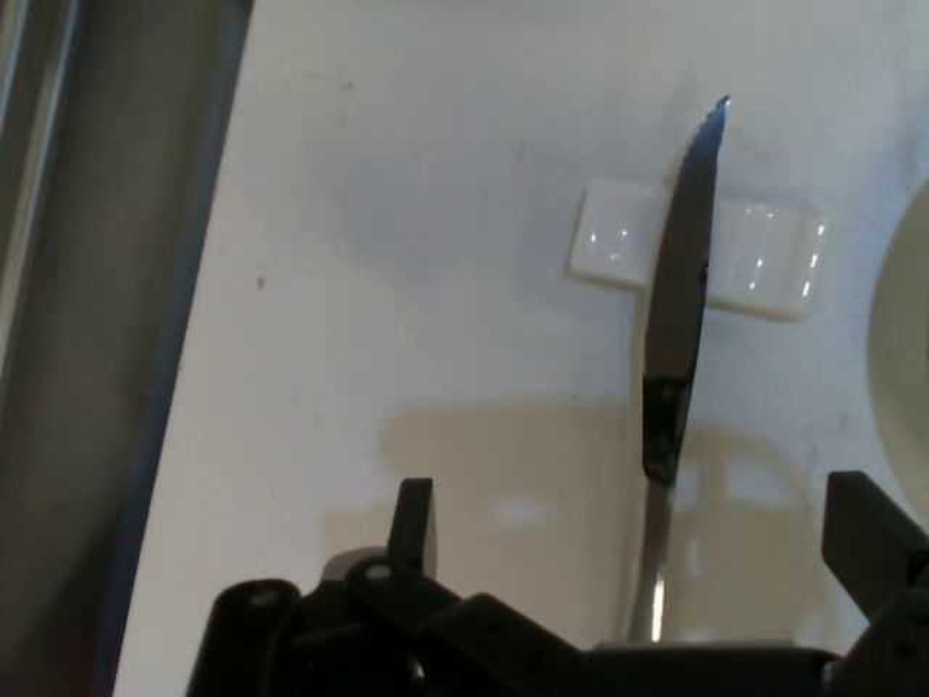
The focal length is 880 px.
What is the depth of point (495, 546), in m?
0.307
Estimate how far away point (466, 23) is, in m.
0.315
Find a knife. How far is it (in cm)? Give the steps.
Location: (678, 286)
Edge pixels: (645, 364), (694, 370)
Span in pixels = sqrt((694 - 645)^2 + (370 - 364)^2) = 49 px
Real span ≈ 1.5 cm
Distance = focal length * real span / span in pixels = 880 * 1.5 / 49 = 26.9 cm
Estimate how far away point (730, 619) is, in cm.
28.6
